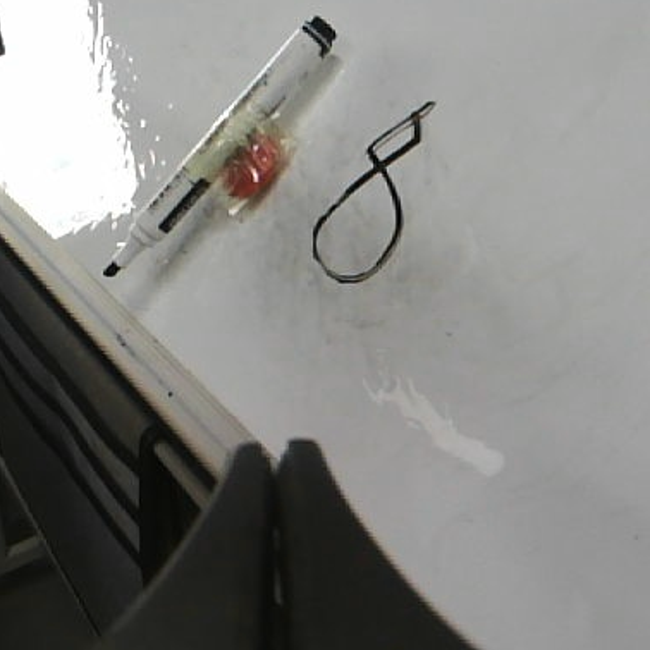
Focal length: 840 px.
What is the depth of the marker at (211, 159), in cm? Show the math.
Real span ≈ 14.7 cm
Edges: (108, 276), (330, 24)
Span in the image = √((330 − 108)² + (276 − 24)²) = 336 px
Distance from the camera = focal length × real span / span in the image = 840 × 14.7 / 336 = 36.8 cm
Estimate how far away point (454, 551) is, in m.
0.24
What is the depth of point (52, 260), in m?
0.45
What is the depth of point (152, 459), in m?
0.34
